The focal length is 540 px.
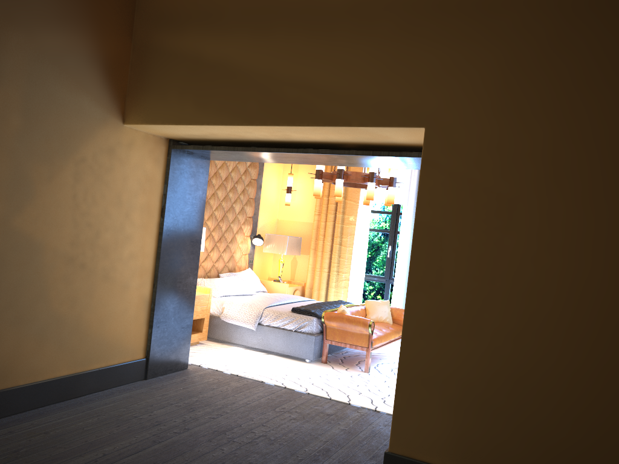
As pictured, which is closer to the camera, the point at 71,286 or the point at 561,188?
the point at 561,188

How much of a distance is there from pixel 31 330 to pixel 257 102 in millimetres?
2279

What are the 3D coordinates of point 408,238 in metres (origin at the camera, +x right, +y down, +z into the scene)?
(1.49, -0.06, 8.04)

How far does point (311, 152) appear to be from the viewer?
422cm

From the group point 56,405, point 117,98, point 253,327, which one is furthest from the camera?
point 253,327

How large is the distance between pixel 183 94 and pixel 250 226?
14.0 feet

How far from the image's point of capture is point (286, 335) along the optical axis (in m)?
6.27

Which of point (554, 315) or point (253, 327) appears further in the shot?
point (253, 327)

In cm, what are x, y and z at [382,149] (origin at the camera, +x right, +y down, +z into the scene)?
(57, -73, 419)

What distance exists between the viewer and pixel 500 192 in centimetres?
307

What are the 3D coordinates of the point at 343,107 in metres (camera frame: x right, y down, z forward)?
(0.22, -0.89, 3.52)

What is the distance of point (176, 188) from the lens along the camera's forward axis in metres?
4.96

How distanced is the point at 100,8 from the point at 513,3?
9.64 ft

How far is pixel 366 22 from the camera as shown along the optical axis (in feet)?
11.4

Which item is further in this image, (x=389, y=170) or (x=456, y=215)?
(x=389, y=170)

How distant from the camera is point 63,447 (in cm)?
330

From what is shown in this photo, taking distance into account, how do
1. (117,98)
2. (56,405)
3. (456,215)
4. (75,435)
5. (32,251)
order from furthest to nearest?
1. (117,98)
2. (56,405)
3. (32,251)
4. (75,435)
5. (456,215)

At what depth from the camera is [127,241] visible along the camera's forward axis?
14.9 ft

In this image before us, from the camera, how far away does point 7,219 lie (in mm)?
3554

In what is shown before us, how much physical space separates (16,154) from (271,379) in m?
3.05

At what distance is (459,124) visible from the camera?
3188 millimetres

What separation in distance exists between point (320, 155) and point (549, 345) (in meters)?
2.20

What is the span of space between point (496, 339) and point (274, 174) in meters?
6.37
